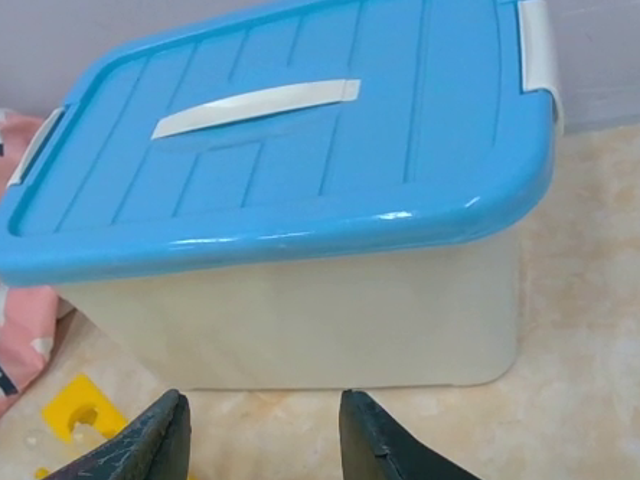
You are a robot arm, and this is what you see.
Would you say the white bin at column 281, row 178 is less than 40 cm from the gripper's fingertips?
Yes

